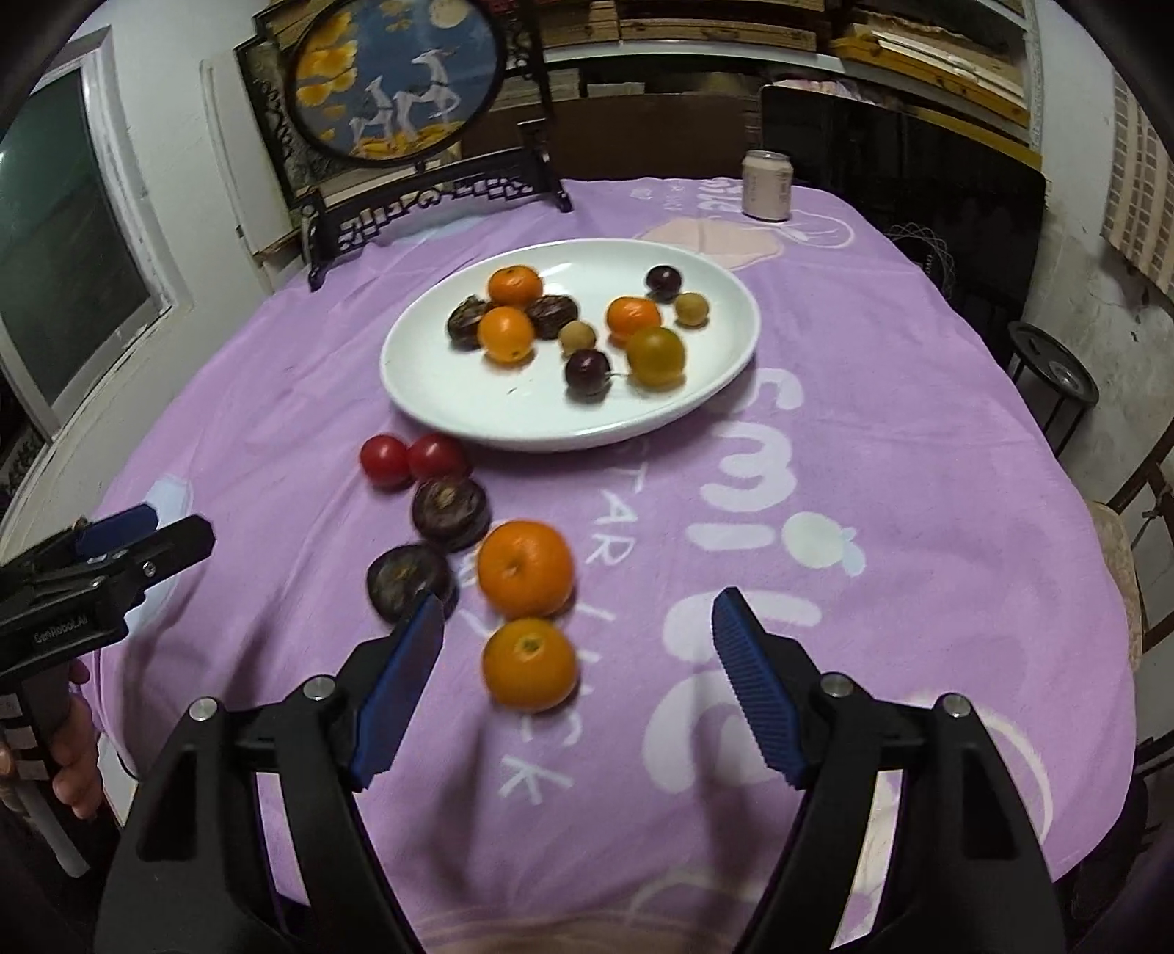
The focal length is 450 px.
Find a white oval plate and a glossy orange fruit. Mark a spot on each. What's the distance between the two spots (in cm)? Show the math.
White oval plate: at (519, 409), depth ≈ 26.6 cm
Glossy orange fruit: at (523, 558), depth ≈ 16.9 cm
Offset in the image plane ≈ 7.3 cm
Depth offset = 26.6 - 16.9 = 9.7 cm
Total distance = √(offset in the image plane² + depth offset²) = √(7.3² + 9.7²) = 12.1 cm
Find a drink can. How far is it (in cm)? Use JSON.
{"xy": [768, 173], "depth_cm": 42.3}
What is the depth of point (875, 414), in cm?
23.4
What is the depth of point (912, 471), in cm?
20.4
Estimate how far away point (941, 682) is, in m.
0.132
